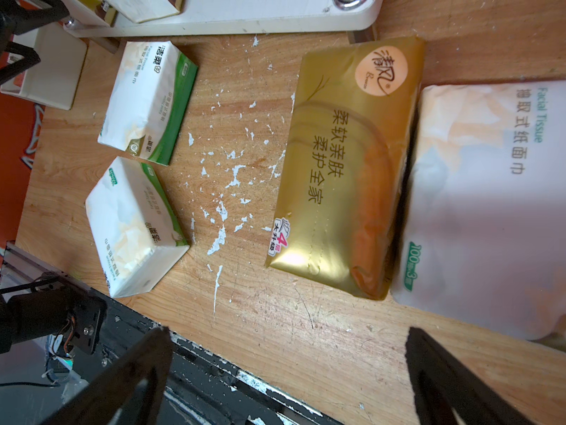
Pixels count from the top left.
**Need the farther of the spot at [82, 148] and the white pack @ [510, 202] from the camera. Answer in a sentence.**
Comparing the spot at [82, 148] with the white pack @ [510, 202], the object at greater depth is the spot at [82, 148].

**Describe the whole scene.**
Several packs of tissues lie on a worn wooden surface with flecks of white on it. Two small white and green packs are on the left, while a gold pack and a larger white pack are on the right. Dark gripper fingers show at the bottom, and parts of some equipment are visible along the left side.

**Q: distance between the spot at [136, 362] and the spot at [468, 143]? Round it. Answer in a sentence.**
distance from the spot at [136, 362] to the spot at [468, 143] is roughly 18 centimetres

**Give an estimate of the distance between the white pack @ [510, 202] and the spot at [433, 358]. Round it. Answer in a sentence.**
The white pack @ [510, 202] and the spot at [433, 358] sit about 10 centimetres from each other.

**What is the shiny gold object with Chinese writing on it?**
It is a plastic-wrapped pack of tissues.

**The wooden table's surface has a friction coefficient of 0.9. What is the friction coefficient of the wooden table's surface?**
It is 0.9.

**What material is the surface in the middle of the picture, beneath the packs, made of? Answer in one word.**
Wood

